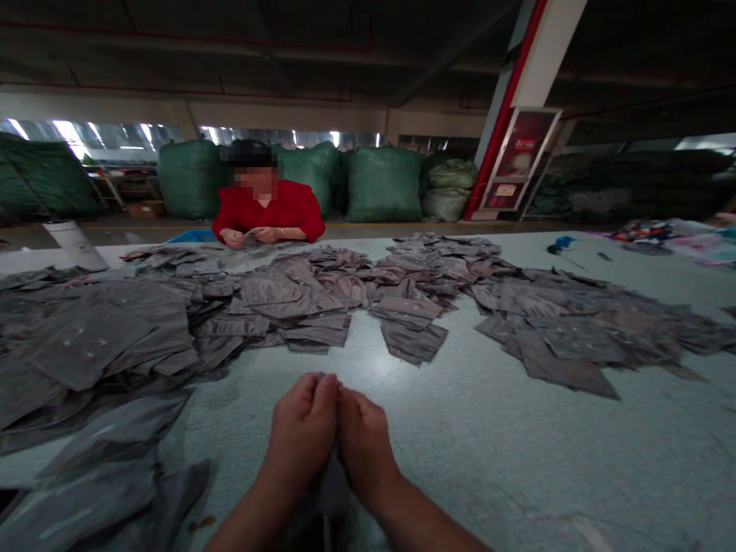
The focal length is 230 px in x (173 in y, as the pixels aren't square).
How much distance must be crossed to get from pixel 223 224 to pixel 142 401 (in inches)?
34.39

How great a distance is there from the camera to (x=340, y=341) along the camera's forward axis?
49.8 centimetres

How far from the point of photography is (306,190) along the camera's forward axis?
108.9cm

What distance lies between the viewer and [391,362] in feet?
1.51

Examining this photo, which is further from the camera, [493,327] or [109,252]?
[109,252]

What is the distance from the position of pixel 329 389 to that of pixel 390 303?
0.39m

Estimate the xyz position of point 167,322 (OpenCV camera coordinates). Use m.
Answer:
(-0.334, 0.103, 0.384)

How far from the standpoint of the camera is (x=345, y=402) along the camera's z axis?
24.8 centimetres

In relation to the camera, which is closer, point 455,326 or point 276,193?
point 455,326

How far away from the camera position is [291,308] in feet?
1.80

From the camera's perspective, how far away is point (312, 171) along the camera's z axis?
3.67 metres

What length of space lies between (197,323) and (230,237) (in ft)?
1.66

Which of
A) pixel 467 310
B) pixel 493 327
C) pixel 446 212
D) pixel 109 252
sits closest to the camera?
pixel 493 327

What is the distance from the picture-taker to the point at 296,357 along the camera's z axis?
458 millimetres

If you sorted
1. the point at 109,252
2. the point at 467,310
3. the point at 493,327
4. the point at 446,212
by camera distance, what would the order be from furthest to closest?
1. the point at 446,212
2. the point at 109,252
3. the point at 467,310
4. the point at 493,327

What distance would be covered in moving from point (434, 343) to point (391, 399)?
0.559 feet

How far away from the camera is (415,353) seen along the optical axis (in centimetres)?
47.8

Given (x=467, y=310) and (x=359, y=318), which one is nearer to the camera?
(x=359, y=318)

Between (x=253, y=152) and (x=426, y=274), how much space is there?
92.3 centimetres

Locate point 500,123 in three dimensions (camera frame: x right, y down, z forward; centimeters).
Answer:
(206.8, -316.0, 359.6)

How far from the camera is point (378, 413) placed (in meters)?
0.26

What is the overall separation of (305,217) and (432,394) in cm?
98.7

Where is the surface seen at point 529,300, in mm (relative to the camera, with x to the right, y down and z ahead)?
(431, 85, 646)
